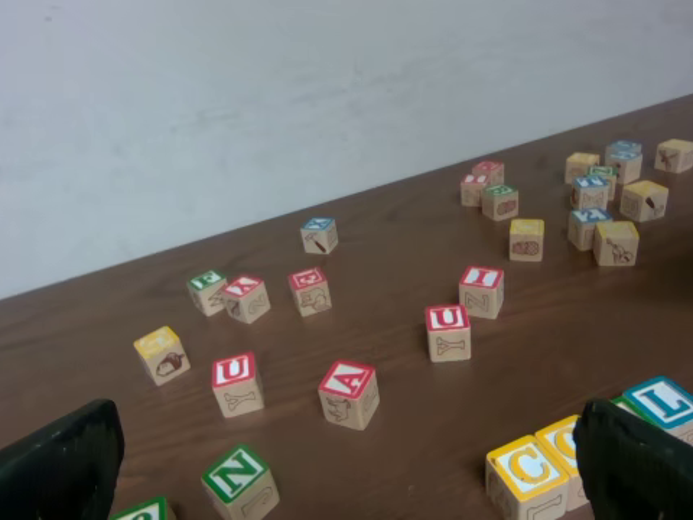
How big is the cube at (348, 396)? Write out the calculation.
Real span: about 4.1 cm
Opposite edges: (341, 425), (357, 364)
Span in the image = sqrt((357 - 341)^2 + (425 - 364)^2) = 63 px
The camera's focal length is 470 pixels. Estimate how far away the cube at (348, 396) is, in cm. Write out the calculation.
Distance = focal length * real span / span in the image = 470 * 4.1 / 63 = 30.6 cm
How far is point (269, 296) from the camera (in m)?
0.460
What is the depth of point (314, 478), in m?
0.279
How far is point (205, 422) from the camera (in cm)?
33.2
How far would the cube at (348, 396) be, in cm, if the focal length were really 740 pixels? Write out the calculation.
Distance = focal length * real span / span in the image = 740 * 4.1 / 63 = 48.2 cm
